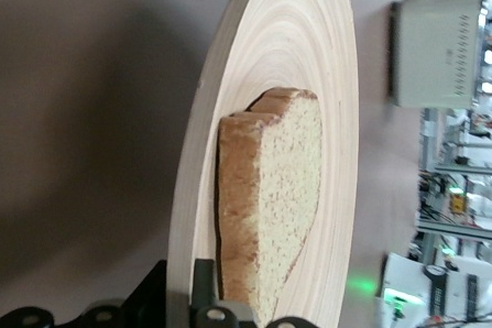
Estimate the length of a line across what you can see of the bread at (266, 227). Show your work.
Real size: about 11.3 cm
Opposite edges: (264, 323), (270, 89)
Size in the image = sqrt((270 - 264)^2 + (323 - 89)^2) = 234 px
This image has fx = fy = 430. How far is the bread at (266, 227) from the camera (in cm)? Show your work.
Depth = focal length * real size / size in the image = 430 * 11.3 / 234 = 20.8 cm
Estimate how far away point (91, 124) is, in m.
0.239
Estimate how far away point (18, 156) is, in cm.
20.2
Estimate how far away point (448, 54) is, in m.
0.906
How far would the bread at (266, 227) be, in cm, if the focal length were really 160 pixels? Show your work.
Depth = focal length * real size / size in the image = 160 * 11.3 / 234 = 7.7 cm
